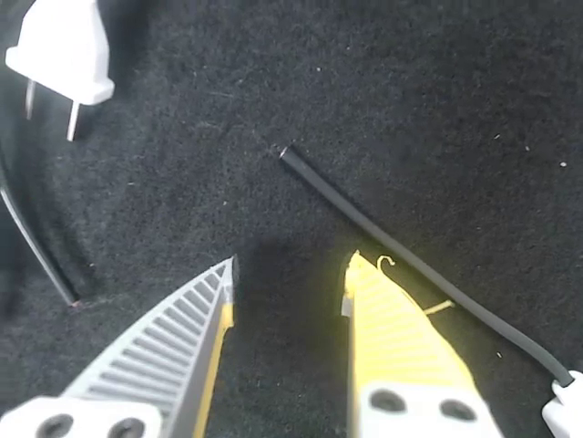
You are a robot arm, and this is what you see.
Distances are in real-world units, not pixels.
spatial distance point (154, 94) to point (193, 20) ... 2.4 centimeters.
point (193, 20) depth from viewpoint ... 11.9 centimeters.
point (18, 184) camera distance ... 12.0 centimeters.
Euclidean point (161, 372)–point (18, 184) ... 7.7 centimeters.
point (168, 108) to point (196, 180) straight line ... 2.2 centimeters.
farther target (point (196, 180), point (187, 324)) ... Point (196, 180).
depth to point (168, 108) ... 12.3 centimeters.
